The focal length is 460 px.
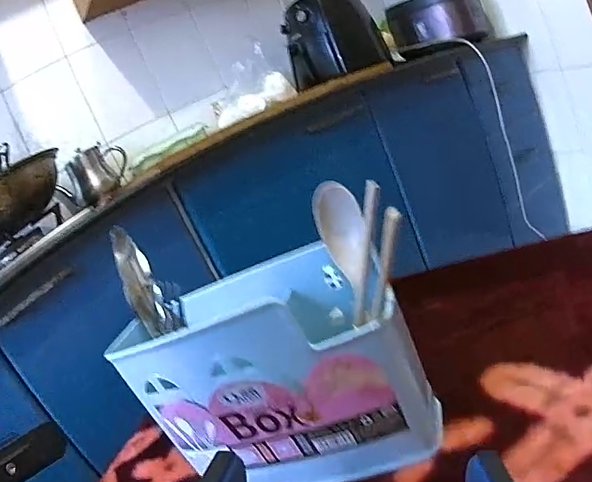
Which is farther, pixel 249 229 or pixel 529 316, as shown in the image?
pixel 249 229

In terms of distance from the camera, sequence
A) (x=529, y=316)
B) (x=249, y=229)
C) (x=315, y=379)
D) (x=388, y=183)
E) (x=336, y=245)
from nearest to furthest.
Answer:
(x=315, y=379)
(x=336, y=245)
(x=529, y=316)
(x=249, y=229)
(x=388, y=183)

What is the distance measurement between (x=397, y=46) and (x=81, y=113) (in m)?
0.984

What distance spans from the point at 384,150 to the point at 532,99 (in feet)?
2.420

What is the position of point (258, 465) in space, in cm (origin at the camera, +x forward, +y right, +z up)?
(28.9, -2.9, -15.2)

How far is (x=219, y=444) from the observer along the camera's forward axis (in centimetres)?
29.0

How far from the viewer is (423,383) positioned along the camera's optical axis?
281 mm

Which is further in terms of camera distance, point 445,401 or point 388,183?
point 388,183

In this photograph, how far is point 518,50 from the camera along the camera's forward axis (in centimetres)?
132.2

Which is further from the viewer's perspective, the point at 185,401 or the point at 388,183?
the point at 388,183

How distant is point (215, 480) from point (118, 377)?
691mm

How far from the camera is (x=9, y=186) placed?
0.728m

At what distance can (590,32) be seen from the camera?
1122mm

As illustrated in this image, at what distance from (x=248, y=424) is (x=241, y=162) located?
0.618 meters

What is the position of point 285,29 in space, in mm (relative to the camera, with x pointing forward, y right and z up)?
(1224, -44, 609)

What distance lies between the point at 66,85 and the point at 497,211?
1.262 metres

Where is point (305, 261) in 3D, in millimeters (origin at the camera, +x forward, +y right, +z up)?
(299, 6, -13)

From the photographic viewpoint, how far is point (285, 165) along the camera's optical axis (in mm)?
879

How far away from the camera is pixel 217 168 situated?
2.651 feet

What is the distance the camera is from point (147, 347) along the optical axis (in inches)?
10.68

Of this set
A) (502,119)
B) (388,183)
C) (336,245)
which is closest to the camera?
(336,245)

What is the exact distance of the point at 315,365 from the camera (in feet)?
0.821

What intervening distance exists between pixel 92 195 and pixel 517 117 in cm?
123.4
